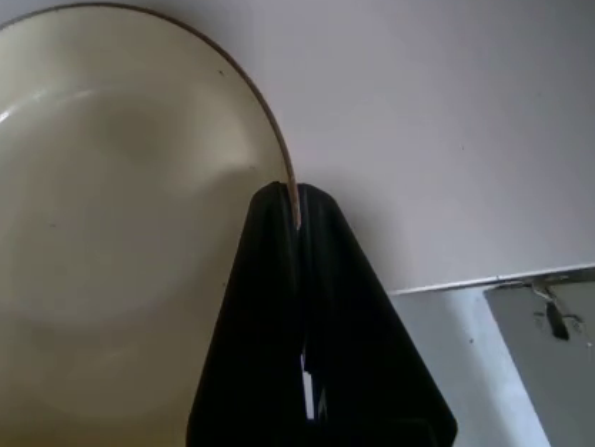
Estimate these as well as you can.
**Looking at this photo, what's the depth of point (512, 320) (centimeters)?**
Roughly 39.8 centimeters.

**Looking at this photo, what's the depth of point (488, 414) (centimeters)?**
Roughly 52.2 centimeters.

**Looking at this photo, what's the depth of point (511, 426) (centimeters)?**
Roughly 52.0 centimeters.

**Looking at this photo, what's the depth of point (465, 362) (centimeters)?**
Roughly 53.3 centimeters.

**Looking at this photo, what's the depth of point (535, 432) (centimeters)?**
Roughly 52.1 centimeters.

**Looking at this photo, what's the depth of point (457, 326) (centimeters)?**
Roughly 54.0 centimeters.

